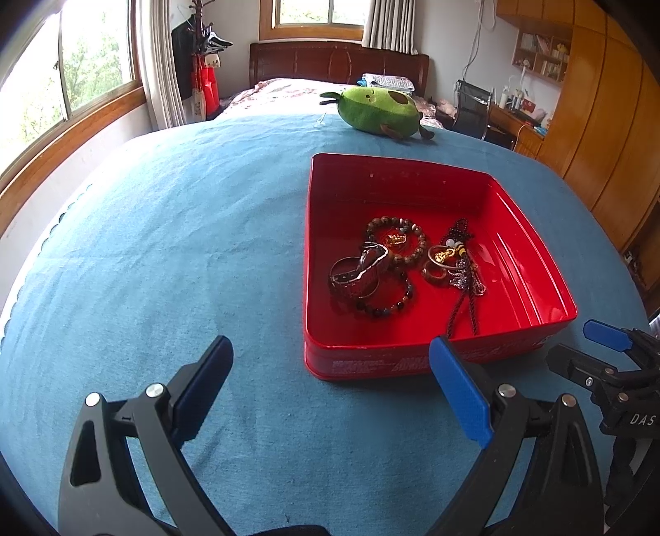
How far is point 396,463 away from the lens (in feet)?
0.465

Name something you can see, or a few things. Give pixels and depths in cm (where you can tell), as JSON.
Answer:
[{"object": "metal watch", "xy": [357, 272], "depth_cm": 21.7}, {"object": "green avocado plush", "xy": [380, 111], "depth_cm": 43.2}, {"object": "blue cloth", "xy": [165, 231], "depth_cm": 27.0}, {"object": "bed headboard", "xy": [338, 62], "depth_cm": 185.4}, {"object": "dark bead bracelet", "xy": [384, 305]}, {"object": "dark corded necklace", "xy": [464, 280]}]

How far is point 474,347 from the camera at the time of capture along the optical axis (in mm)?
146

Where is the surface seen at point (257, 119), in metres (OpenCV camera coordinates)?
(-0.183, -0.380, 0.534)

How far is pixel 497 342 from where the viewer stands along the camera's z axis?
146 millimetres

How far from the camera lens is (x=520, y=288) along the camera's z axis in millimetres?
240

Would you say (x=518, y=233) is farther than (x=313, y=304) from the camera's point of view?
Yes

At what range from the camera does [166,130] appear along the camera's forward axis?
52.8cm

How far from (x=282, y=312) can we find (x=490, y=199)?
1.010 feet

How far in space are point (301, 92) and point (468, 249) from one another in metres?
2.119

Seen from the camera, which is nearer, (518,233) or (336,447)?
(336,447)

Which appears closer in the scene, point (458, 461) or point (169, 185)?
point (458, 461)

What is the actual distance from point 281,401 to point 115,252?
28.5 centimetres

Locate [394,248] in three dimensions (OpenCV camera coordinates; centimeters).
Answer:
(6.9, -2.5, 27.1)

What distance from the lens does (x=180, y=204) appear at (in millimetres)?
304

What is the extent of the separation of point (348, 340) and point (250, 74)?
2755 mm

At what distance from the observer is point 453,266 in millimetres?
259

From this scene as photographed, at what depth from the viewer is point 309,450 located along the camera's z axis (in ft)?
0.480
